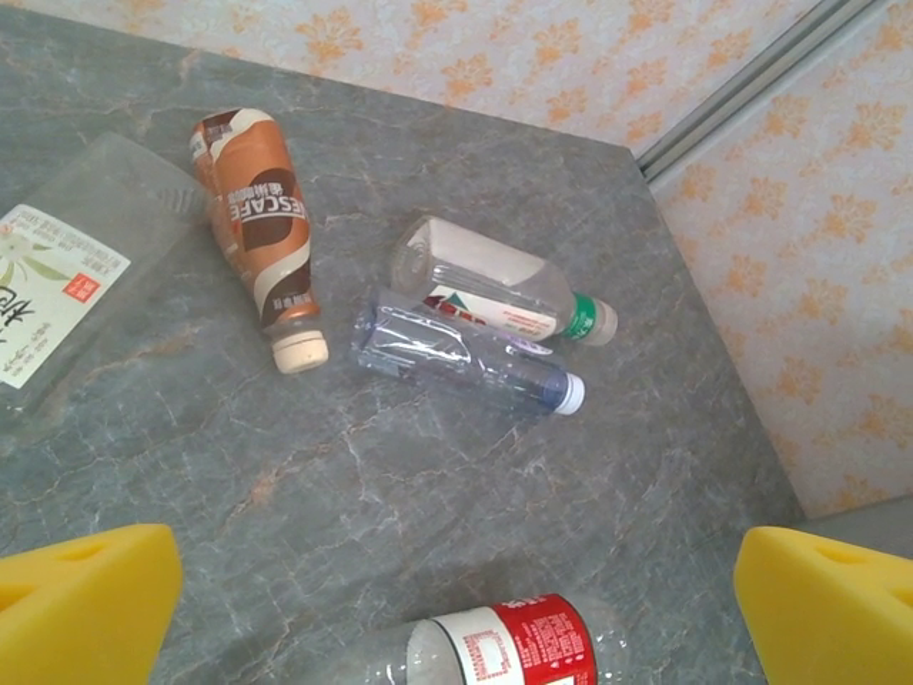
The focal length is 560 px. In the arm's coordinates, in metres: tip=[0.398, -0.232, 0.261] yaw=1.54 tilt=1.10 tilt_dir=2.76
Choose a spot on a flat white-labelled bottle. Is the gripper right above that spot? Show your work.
Flat white-labelled bottle: pixel (64, 271)
Going straight down, the gripper lands at: (184, 631)
Gap right in the image ≈ -0.097 m
Gap up in the image ≈ 0.146 m
Image right, in the arm's axes = (cos(yaw), sin(yaw)) = (cos(1.54), sin(1.54)) = (0.031, 1.000)
Image up, in the arm's axes = (-sin(yaw), cos(yaw)) = (-1.000, 0.031)
Move = gap right × image right + gap up × image up = -0.097 × (0.031, 1.000) + 0.146 × (-1.000, 0.031) = (-0.149, -0.092) m
Target = tip + move = (0.398, -0.232) + (-0.149, -0.092) = (0.249, -0.324) m
Distance to move = √((-0.149)² + (-0.092)²) = 0.175 m
Lined up (within 0.02 m)? 0.175 ≥ 0.02, so no
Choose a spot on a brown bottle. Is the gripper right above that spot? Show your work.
Brown bottle: pixel (260, 214)
Going straight down, the gripper lands at: (184, 631)
Gap right in the image ≈ -0.018 m, ignoring height (the point only appears right of the landing spot because of the viewpoint)
Gap up in the image ≈ 0.218 m
Image right, in the arm's axes = (cos(yaw), sin(yaw)) = (cos(1.54), sin(1.54)) = (0.031, 1.000)
Image up, in the arm's axes = (-sin(yaw), cos(yaw)) = (-1.000, 0.031)
Move = gap right × image right + gap up × image up = -0.018 × (0.031, 1.000) + 0.218 × (-1.000, 0.031) = (-0.219, -0.011) m
Target = tip + move = (0.398, -0.232) + (-0.219, -0.011) = (0.179, -0.243) m
Distance to move = √((-0.219)² + (-0.011)²) = 0.219 m
Lined up (within 0.02 m)? 0.219 ≥ 0.02, so no
